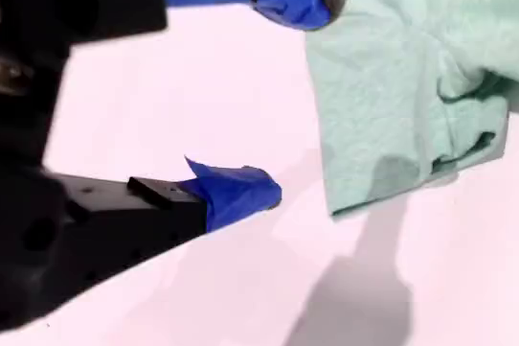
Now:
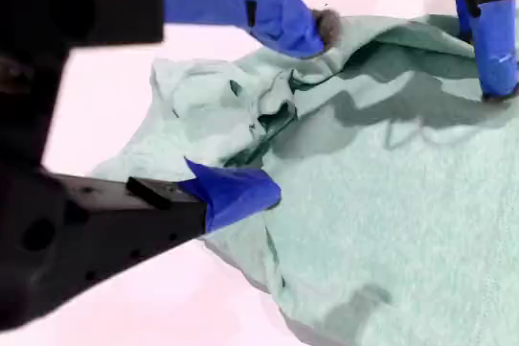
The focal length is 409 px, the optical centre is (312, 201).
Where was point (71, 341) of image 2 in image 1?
[255, 337]
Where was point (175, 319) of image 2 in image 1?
[422, 333]
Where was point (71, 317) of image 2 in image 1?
[249, 302]
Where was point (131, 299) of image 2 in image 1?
[332, 287]
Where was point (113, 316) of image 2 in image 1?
[309, 310]
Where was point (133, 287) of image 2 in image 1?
[331, 267]
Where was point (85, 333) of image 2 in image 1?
[273, 328]
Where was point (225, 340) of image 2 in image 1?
out of view
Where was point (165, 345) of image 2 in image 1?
out of view
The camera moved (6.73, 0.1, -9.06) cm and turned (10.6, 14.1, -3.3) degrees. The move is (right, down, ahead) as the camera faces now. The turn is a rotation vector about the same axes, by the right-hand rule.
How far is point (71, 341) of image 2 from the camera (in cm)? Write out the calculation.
In image 1: (255, 337)
Lens distortion: too large to triangulate
Depth ≈ 23.1 cm
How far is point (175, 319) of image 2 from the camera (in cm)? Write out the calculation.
In image 1: (422, 333)
Lens distortion: too large to triangulate
Depth ≈ 20.6 cm
